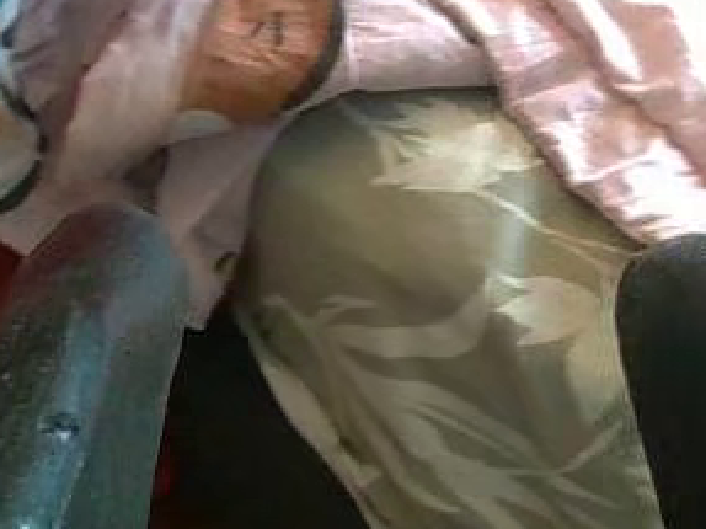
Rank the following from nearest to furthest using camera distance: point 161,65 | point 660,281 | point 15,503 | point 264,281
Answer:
point 15,503
point 660,281
point 161,65
point 264,281

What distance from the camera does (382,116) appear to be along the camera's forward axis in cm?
50.6

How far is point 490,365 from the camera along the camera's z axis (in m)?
0.47

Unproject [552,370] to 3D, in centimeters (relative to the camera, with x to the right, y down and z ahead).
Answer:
(8.9, 4.7, 45.2)

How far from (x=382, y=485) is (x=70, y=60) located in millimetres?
290

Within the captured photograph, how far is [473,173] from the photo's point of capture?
0.48 meters

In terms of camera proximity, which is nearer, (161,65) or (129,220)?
(129,220)

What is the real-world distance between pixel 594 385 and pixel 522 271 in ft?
0.20

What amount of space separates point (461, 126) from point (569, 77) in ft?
0.20

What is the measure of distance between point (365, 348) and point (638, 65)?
19.9 cm

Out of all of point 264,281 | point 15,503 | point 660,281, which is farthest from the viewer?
point 264,281

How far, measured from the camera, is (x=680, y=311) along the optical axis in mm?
91

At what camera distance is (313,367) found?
1.848 ft

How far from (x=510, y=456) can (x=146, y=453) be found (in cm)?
42.2

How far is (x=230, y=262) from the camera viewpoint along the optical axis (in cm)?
55.5

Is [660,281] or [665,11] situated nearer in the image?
[660,281]

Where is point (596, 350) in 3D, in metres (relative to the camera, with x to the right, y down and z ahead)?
(0.107, 0.038, 0.444)

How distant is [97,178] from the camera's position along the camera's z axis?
1.634ft

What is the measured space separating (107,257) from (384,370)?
43.4 centimetres

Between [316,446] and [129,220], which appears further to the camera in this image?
[316,446]

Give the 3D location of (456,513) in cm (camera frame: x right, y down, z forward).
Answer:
(5.3, 13.0, 52.8)

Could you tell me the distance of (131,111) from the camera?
1.526 ft

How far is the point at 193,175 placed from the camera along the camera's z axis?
0.51m
